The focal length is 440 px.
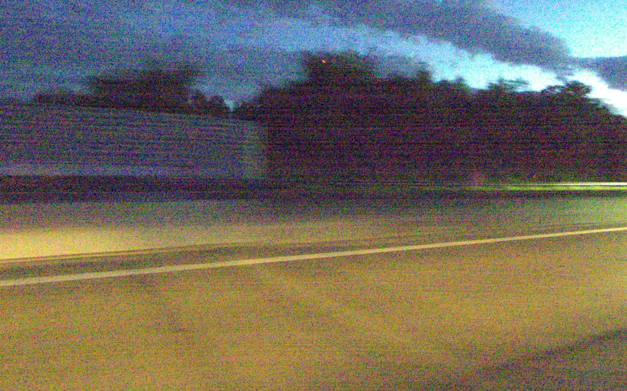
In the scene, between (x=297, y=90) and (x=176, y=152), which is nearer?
(x=176, y=152)

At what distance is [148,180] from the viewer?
24440 mm

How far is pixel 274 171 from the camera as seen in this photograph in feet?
110

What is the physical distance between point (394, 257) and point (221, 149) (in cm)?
2168

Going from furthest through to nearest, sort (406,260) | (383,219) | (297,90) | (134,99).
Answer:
(297,90), (134,99), (383,219), (406,260)

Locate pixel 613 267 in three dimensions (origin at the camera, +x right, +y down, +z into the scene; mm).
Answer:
(5029, 1155, 7511)

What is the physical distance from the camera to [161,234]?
750cm

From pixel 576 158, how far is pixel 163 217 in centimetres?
6296

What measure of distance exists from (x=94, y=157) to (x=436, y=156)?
33715mm

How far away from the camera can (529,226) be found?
505 inches

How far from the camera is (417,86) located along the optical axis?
39.8 m

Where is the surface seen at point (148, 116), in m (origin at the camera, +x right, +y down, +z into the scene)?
(-9.73, -4.49, 25.35)

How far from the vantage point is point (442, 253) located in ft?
27.2

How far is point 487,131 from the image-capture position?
49.5 meters

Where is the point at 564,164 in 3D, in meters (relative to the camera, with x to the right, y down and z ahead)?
(31.51, -3.74, 55.40)

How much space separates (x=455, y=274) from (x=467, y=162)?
43605mm

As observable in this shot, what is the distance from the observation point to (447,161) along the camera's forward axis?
146ft

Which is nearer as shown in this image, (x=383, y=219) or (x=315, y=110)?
(x=383, y=219)

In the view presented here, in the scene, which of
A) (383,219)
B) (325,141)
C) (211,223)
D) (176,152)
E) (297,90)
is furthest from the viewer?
(297,90)

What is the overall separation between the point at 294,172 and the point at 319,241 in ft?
84.3

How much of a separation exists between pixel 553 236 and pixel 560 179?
1903 inches

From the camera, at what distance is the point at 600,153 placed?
6025cm

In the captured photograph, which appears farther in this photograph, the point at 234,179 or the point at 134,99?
the point at 134,99
